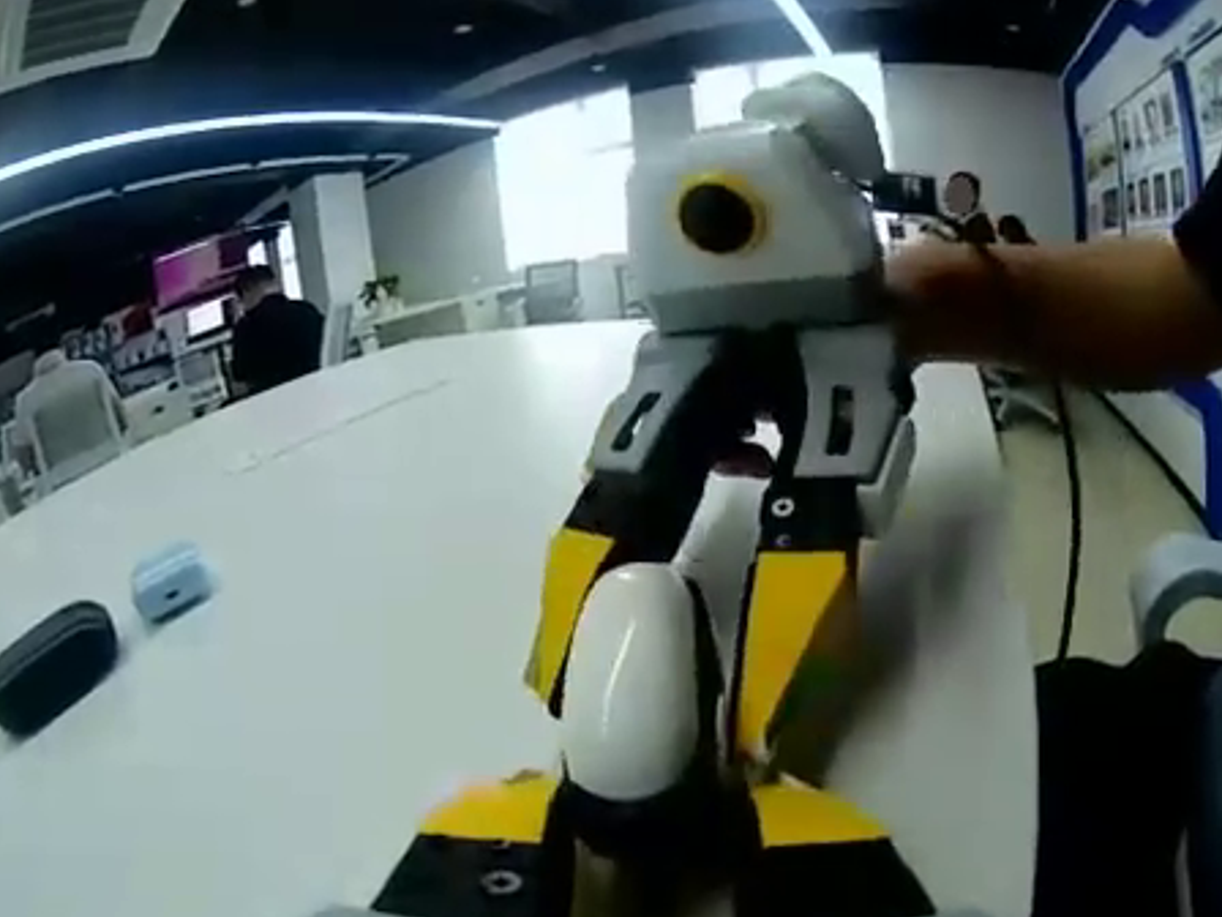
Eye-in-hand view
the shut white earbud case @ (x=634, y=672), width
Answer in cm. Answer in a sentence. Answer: The real-world width of the shut white earbud case @ (x=634, y=672) is close to 2.4 cm.
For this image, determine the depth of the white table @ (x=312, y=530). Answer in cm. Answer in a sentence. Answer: In this image, the depth of the white table @ (x=312, y=530) is roughly 29.0 cm.
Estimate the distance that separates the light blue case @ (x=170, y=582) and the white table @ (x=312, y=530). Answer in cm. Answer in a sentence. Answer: The segment joining the light blue case @ (x=170, y=582) and the white table @ (x=312, y=530) has a length of 9.4 cm.
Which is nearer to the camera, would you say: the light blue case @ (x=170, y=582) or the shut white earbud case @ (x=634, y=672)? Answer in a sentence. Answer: Looking at the light blue case @ (x=170, y=582) and the shut white earbud case @ (x=634, y=672), the camera sits closer to the shut white earbud case.
